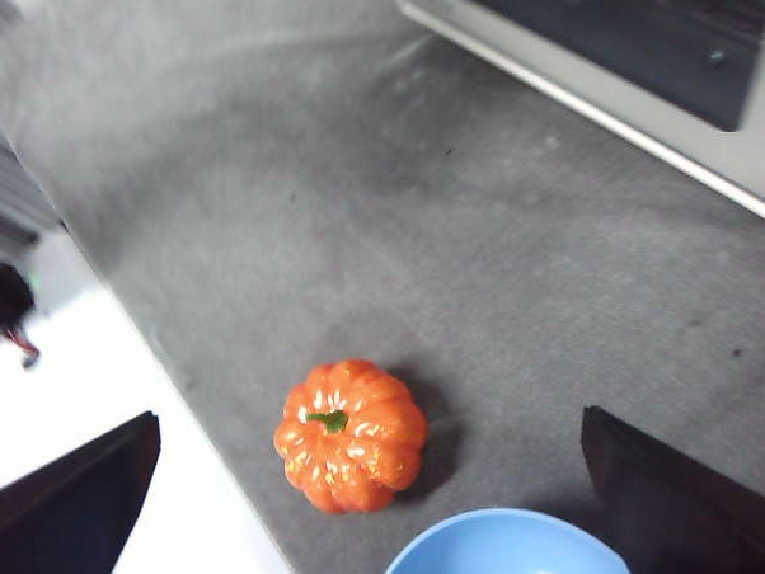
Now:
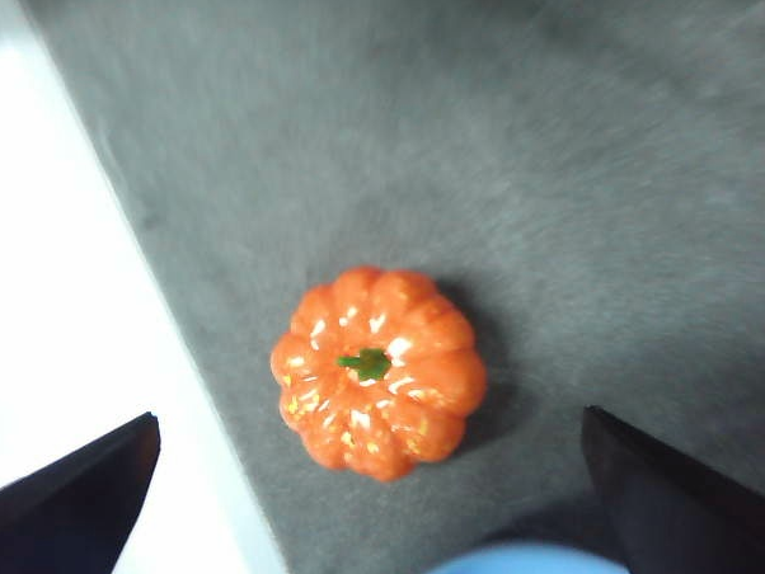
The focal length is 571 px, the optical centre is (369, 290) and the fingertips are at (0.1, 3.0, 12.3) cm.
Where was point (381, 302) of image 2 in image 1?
[335, 379]
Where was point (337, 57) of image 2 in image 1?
[296, 245]
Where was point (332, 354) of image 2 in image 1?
[309, 422]
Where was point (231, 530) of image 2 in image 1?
out of view
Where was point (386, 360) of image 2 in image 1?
[343, 414]
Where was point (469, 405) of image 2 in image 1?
[411, 436]
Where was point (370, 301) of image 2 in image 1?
[328, 381]
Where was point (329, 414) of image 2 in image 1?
[315, 464]
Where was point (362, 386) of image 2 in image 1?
[332, 438]
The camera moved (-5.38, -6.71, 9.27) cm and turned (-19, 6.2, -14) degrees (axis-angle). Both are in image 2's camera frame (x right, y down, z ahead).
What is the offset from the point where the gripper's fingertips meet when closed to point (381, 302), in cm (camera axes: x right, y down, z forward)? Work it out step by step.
In image 1: (335, 379)
Lens distortion: small
Corrected for the turn = (335, 379) rotated by (19, -6.2, 14) degrees = (274, 171)
Disparity in y = 171 − 302 = -131 px
Pixels from centre = 171 − 290 = -119 px
Depth = (focal length × move down − pixels from centre × move ahead) ÷ disparity = (571 × (-6.71) − (-119) × 9.27) ÷ (-131) = (-3831.41 − (-1103.13)) ÷ (-131) = -2728.28 ÷ (-131) = 20.8 cm
Right of the camera = (x − centre x) × depth ÷ focal length = (381 − 369) × 20.8 ÷ 571 = 0.4 cm
Down from the camera = (y − centre y) × depth ÷ focal length = (302 − 290) × 20.8 ÷ 571 = 0.4 cm
Offset = (right, down, depth) − fingertips = (0.4, 0.4, 20.8) − (0.1, 3.0, 12.3) = (0.3, -2.6, 8.5) cm
Would the fingertips close on that exact spot? no
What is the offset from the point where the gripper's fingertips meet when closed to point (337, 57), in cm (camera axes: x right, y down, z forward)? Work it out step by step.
In image 1: (296, 245)
Lens distortion: small
Corrected for the turn = (296, 245) rotated by (19, -6.2, 14) degrees = (262, 13)
Disparity in x = 262 − 337 = -75 px
Pixels from centre = 262 − 369 = -107 px
Depth = (focal length × move right − pixels from centre × move ahead) ÷ disparity = (571 × (-5.38) − (-107) × 9.27) ÷ (-75) = (-3071.98 − (-991.89)) ÷ (-75) = -2080.09 ÷ (-75) = 27.7 cm
Right of the camera = (x − centre x) × depth ÷ focal length = (337 − 369) × 27.7 ÷ 571 = -1.6 cm
Down from the camera = (y − centre y) × depth ÷ focal length = (57 − 290) × 27.7 ÷ 571 = -11.3 cm
Offset = (right, down, depth) − fingertips = (-1.6, -11.3, 27.7) − (0.1, 3.0, 12.3) = (-1.7, -14.3, 15.4) cm
Would the fingertips close on that exact spot? no
